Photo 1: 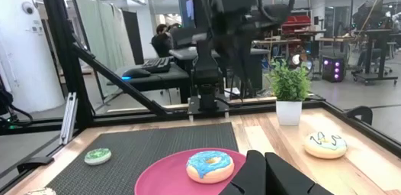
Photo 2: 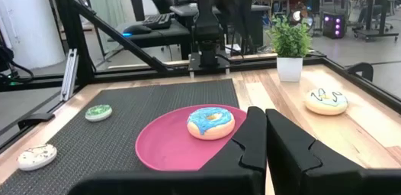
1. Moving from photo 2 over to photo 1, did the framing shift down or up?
Up.
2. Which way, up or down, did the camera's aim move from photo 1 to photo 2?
Down.
